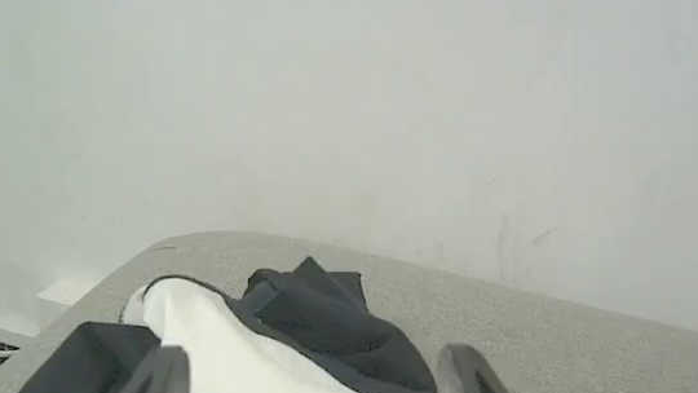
### Does the camera see the surface at (582, 318) from a shorter distance than the surface at (427, 248)?
yes

### Which one is deeper in the image, the surface at (609, 40) or the surface at (278, 148)?
the surface at (278, 148)

### Find the depth of the surface at (634, 199). (Unit: centimetres)
60.6 centimeters

### what depth is the surface at (632, 269) at
(Unit: centimetres)
63.0 centimeters

### Depth reading at the surface at (665, 149), in centimetres?
58.5 centimeters

### Compute the norm of the vector from the surface at (665, 149) to the surface at (278, 148). (Unit: centimetres)
36.6 centimeters

### What distance is there between the surface at (582, 318) and the surface at (427, 248), in centimetres?
22.8 centimeters

